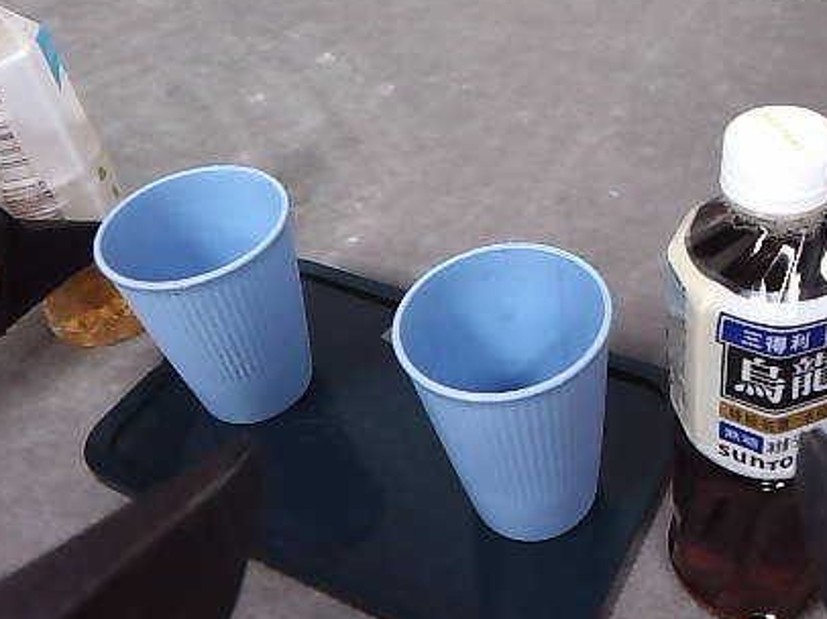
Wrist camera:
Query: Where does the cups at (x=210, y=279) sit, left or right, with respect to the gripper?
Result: The answer is left.
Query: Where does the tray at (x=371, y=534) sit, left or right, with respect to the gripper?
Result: The answer is left.
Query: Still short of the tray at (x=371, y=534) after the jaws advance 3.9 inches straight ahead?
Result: yes
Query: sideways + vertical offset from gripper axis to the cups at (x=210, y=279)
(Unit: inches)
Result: In the gripper's own frame, pointing the fingers straight at the cups at (x=210, y=279) calls for a shift of 5.1 inches left and 3.1 inches down.
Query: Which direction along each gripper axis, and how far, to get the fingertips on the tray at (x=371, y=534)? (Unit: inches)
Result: Move the gripper 2.7 inches left, 7.4 inches down and 8.7 inches forward.
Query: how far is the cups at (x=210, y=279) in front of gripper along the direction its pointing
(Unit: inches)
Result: The cups at (x=210, y=279) is 9.6 inches ahead.
